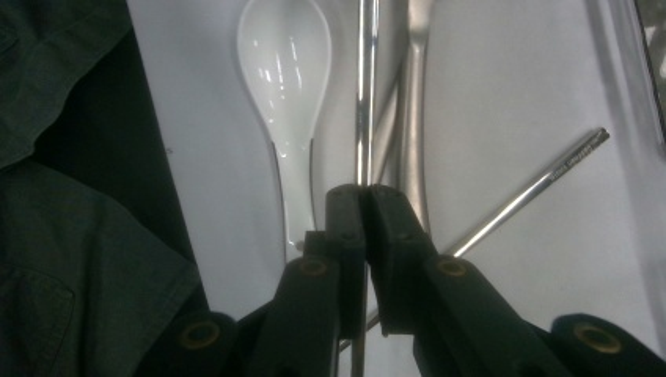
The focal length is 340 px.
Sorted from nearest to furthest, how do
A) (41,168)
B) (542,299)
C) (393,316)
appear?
(393,316) → (542,299) → (41,168)

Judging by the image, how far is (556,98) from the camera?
17.8 centimetres

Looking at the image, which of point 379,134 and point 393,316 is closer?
point 393,316

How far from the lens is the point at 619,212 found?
0.181m

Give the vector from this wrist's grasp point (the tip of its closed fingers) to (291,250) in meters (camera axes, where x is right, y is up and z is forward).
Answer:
(-0.028, -0.023, 0.049)

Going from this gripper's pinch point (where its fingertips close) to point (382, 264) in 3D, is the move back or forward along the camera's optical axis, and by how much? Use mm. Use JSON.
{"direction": "back", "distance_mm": 39}

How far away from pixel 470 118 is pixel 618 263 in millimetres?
112

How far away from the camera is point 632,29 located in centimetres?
17.9

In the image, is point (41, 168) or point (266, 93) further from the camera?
point (41, 168)

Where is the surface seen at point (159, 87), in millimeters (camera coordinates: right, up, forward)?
(-85, 50, 167)

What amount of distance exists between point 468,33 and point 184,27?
14.4cm

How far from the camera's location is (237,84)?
0.169 meters

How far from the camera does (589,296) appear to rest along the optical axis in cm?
18.2

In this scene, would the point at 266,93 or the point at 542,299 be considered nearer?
the point at 266,93

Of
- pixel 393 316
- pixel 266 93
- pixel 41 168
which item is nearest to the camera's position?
pixel 393 316

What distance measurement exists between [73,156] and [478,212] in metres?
0.247

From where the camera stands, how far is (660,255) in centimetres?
18.3

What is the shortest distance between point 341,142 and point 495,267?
4.09 inches

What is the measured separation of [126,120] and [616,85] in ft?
0.935

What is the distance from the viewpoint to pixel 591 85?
0.588 ft

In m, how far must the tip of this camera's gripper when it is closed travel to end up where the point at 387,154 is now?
0.067

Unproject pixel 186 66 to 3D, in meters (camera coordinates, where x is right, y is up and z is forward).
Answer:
(-0.072, 0.060, 0.168)

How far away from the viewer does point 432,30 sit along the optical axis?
0.174 metres

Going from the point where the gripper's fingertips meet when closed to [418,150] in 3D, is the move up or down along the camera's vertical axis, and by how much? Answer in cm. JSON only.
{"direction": "up", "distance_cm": 2.6}

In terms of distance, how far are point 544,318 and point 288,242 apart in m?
0.142

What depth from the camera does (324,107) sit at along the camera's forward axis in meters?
0.172

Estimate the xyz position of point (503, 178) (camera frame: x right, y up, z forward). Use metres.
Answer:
(0.089, 0.005, 0.178)
